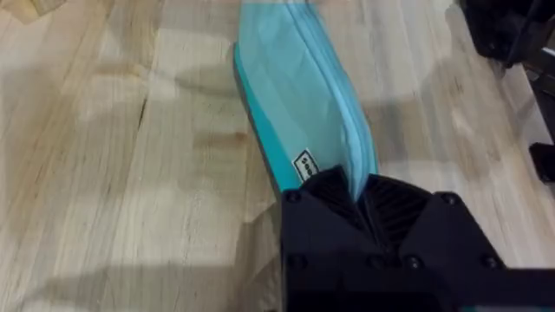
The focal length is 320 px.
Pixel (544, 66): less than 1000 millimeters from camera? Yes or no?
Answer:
yes
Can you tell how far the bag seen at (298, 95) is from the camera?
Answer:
around 216 millimeters
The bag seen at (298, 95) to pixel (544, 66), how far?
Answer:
around 386 millimeters
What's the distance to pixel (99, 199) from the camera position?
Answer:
around 233 millimeters
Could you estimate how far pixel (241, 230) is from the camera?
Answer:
around 247 millimeters
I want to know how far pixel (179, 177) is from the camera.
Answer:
around 254 millimeters
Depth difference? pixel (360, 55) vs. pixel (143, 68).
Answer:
around 72 millimeters
